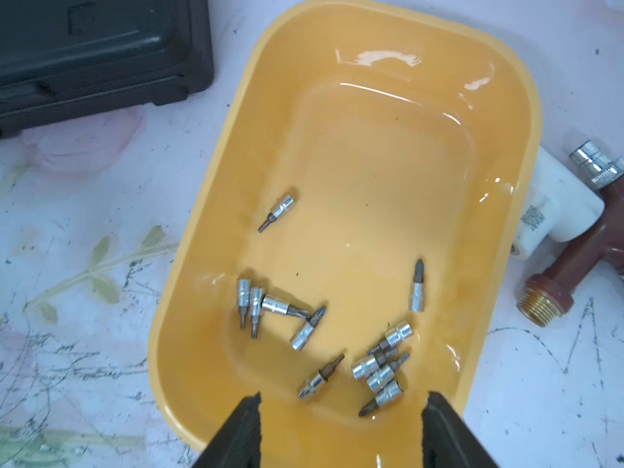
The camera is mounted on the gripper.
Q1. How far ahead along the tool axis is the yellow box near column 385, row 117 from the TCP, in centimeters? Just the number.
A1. 18.2

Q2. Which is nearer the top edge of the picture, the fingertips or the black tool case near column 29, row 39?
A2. the black tool case near column 29, row 39

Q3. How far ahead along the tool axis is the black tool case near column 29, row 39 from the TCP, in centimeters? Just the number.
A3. 16.5

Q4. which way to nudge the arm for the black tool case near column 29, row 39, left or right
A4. left

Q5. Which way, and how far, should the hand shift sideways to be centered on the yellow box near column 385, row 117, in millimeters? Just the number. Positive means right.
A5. 33

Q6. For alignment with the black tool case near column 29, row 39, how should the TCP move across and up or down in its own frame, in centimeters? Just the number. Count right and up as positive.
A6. [-19.8, 9.9]

